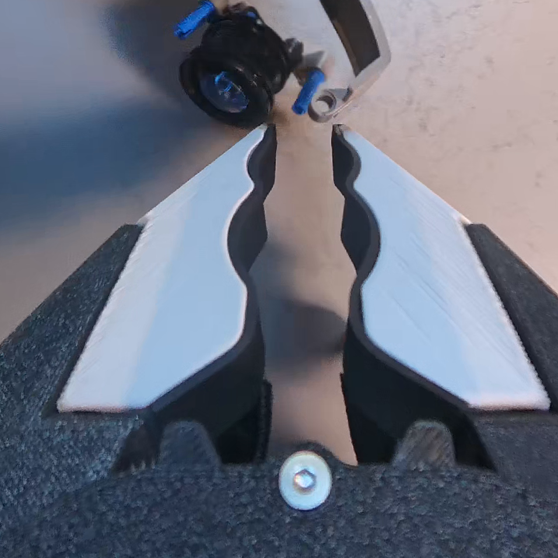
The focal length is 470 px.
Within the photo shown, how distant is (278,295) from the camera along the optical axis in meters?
0.156

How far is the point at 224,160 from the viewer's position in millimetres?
112

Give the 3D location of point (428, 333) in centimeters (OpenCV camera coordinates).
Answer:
(2.4, 0.7, 7.5)

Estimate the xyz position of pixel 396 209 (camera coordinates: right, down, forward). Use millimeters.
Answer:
(25, -16, 97)

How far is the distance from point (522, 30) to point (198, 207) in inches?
6.26

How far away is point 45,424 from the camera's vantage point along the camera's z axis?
6.8cm

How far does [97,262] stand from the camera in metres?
0.089

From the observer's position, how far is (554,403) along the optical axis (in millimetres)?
66

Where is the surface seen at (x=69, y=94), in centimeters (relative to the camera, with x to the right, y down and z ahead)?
(-7.0, -6.4, 15.3)

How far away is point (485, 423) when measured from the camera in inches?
2.57

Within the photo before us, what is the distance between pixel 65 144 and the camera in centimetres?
15.3

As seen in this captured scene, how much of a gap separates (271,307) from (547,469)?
0.102 meters

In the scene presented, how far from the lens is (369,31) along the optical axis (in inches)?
4.34

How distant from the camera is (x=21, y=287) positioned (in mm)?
151
